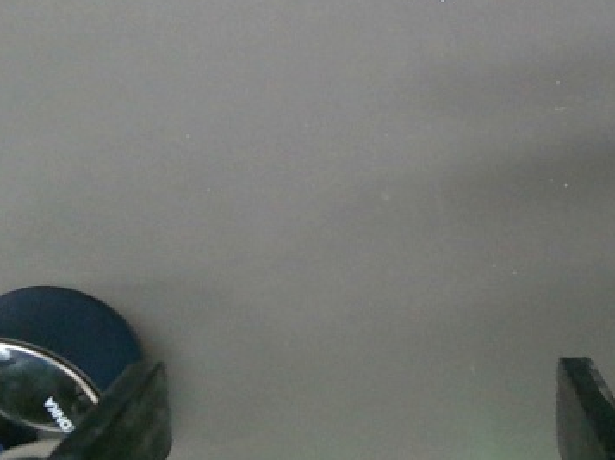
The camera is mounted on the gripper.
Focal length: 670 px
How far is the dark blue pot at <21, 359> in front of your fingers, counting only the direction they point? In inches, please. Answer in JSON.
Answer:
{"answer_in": 12.4}
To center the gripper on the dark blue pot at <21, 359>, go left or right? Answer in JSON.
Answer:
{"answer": "left"}
